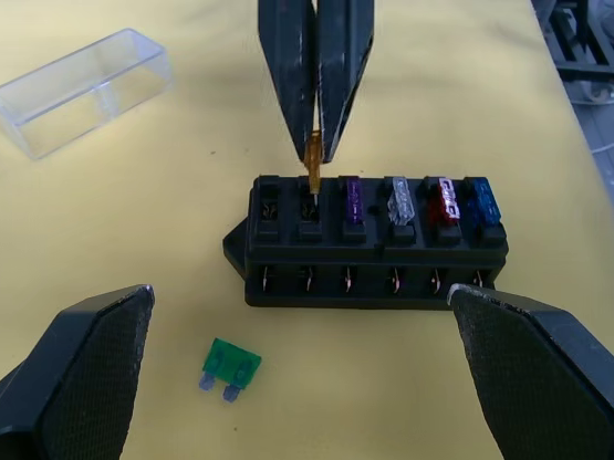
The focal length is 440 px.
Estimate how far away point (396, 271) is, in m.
0.166
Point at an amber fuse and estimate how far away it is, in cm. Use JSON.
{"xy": [313, 163], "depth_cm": 14.1}
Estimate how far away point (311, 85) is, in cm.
12.6
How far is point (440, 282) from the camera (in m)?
0.167
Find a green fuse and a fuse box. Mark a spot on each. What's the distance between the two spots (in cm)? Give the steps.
Green fuse: pixel (231, 369), depth ≈ 15.5 cm
Fuse box: pixel (377, 250), depth ≈ 16.0 cm
Gap across the image ≈ 6.7 cm
Depth gap = 16.0 − 15.5 = 0.5 cm
Total distance = √(gap across the image² + depth gap²) = √(6.7² + 0.5²) = 6.7 cm
